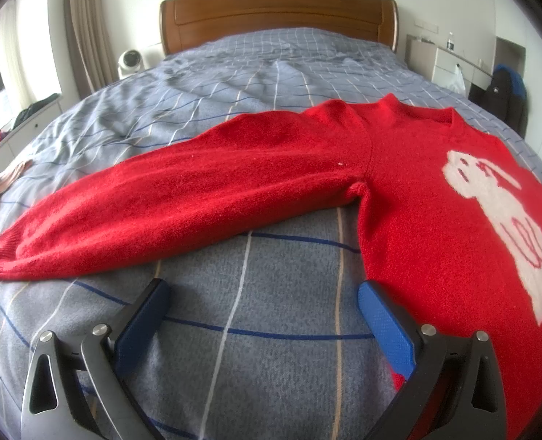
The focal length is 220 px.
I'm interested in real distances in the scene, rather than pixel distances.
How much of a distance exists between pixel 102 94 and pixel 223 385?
755 mm

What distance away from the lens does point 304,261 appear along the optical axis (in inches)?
3.97

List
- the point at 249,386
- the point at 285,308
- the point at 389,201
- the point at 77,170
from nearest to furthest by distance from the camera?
1. the point at 249,386
2. the point at 285,308
3. the point at 389,201
4. the point at 77,170

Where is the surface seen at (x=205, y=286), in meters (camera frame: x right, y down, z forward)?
(-0.028, 0.029, 0.091)

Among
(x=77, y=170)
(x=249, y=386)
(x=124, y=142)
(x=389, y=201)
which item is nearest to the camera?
(x=249, y=386)

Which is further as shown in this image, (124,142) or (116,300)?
(124,142)

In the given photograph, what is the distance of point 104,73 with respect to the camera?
1.33 meters

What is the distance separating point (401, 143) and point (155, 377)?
0.25 m

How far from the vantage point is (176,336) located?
0.07m

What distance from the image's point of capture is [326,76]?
1.365 ft

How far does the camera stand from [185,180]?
0.444 feet

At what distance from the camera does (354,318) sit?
0.08 metres

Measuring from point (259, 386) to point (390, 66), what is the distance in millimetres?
1267

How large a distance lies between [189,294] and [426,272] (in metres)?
0.11

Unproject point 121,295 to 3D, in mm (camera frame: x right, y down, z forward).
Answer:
(-71, 36, 85)

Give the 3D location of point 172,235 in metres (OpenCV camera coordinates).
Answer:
(-0.049, 0.008, 0.103)

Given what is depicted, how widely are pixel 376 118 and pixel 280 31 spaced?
130.0 cm

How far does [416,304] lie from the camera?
82mm

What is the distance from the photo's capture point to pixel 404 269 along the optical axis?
95 mm

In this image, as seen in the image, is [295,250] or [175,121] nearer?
[295,250]

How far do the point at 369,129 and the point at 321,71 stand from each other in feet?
1.34

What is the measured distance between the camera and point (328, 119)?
0.21m
